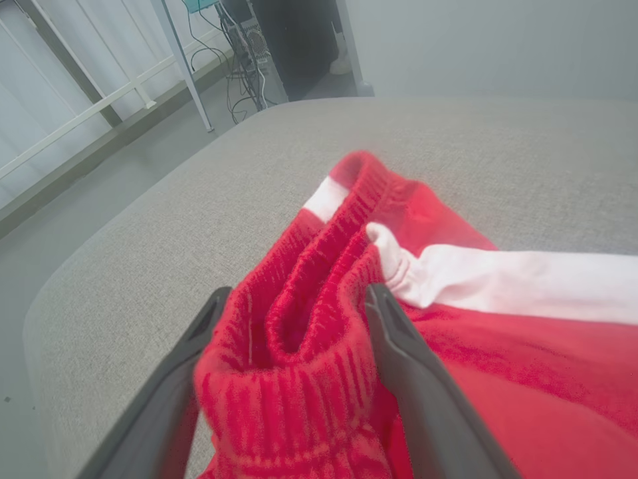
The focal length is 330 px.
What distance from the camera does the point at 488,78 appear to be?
1.962 ft

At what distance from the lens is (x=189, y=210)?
33.9cm

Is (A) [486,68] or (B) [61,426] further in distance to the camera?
(A) [486,68]

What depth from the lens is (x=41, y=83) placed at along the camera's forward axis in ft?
4.688

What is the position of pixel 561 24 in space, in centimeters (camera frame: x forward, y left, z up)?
(48.6, -33.6, 29.8)

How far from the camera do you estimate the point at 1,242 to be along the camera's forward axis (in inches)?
49.72

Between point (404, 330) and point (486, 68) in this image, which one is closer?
point (404, 330)

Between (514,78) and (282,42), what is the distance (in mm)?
1009

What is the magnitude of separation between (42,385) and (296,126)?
36.9 centimetres

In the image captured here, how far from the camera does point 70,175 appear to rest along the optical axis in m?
1.487

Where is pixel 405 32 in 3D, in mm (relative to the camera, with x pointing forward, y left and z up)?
(644, -159, 383)

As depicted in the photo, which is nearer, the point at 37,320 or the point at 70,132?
the point at 37,320

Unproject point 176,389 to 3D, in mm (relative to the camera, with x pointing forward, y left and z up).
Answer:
(66, 31, -32)

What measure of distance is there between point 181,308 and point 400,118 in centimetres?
26.8

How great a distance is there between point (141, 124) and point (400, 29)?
1.550 metres

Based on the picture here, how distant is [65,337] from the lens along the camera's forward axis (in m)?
0.279

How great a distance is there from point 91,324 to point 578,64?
70.0 cm

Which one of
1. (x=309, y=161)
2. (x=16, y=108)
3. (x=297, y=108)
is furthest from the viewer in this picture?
(x=16, y=108)

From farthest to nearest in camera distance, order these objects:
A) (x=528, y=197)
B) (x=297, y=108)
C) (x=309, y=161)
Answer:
(x=297, y=108), (x=309, y=161), (x=528, y=197)

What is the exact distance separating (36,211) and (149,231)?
1506 mm

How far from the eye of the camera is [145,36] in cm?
178.4

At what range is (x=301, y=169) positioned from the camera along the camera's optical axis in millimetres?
317

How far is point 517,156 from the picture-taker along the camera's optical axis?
9.32 inches
